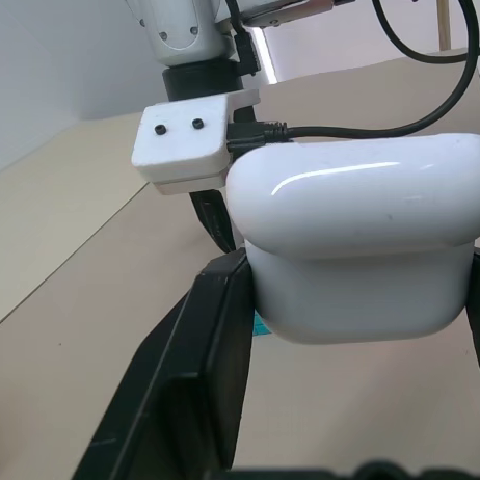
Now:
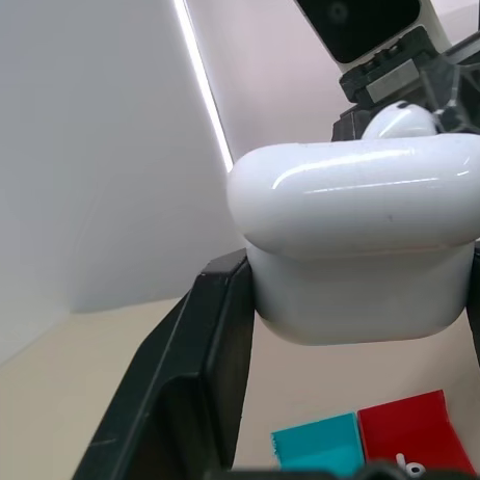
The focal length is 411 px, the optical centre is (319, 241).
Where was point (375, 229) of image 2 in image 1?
moved
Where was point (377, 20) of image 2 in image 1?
out of view
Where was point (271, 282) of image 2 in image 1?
moved
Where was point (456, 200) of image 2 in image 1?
moved
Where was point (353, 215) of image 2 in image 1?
moved
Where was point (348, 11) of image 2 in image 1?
out of view
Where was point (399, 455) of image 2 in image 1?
hidden
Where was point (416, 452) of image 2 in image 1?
hidden
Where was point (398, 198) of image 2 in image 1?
moved
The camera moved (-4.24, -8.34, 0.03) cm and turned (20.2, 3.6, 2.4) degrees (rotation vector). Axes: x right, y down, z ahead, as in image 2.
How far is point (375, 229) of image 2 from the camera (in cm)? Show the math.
Same point in image 1: it moved, so can't triangulate
Depth by eye ≈ 7.3 cm
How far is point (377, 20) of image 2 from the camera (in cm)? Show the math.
Same point in image 1: out of view, so can't triangulate
Depth by eye ≈ 14.9 cm
